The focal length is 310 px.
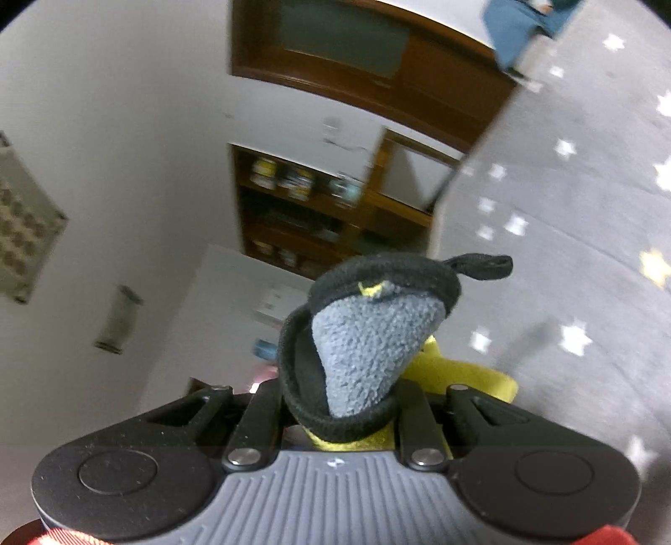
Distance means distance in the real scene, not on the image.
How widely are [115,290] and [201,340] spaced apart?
1755mm

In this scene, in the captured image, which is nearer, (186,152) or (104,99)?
(104,99)

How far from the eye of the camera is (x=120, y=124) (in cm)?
174.2

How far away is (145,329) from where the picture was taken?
3437 millimetres

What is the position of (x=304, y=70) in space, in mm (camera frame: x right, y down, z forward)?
(-247, -1667, 1930)

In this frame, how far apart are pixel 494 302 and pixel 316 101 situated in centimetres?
236.3

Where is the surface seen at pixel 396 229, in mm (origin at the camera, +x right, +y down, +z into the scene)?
(599, -626, 3087)

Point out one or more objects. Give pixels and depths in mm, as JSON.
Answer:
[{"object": "cloth", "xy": [369, 348], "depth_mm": 69}]

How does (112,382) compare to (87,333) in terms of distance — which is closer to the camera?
(87,333)

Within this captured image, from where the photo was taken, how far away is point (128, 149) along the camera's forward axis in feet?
6.502

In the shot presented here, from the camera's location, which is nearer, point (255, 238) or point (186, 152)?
point (186, 152)

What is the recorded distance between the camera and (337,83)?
1.944 meters

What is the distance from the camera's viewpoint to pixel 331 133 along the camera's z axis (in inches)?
91.69

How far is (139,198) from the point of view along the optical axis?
243.8cm

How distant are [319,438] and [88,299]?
3.163 m

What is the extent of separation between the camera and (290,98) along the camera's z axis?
2097mm

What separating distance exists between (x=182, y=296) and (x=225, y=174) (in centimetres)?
198.7

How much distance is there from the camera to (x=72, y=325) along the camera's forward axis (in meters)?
2.076
